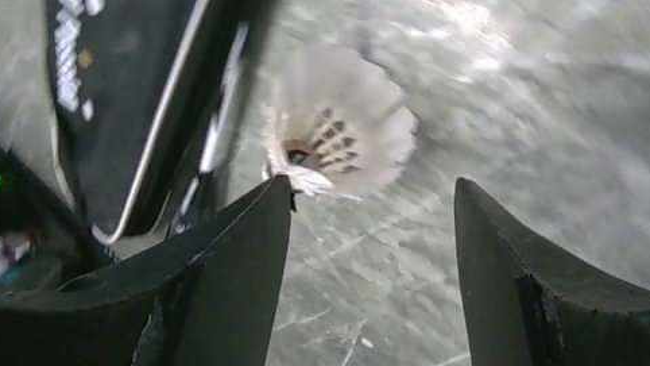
Check whether the white feather shuttlecock lies right of the TCP. Return a boolean.
Answer:
false
How far does the hand have to reach forward to get level with the white feather shuttlecock? Roughly is fine.
Answer:
8cm.
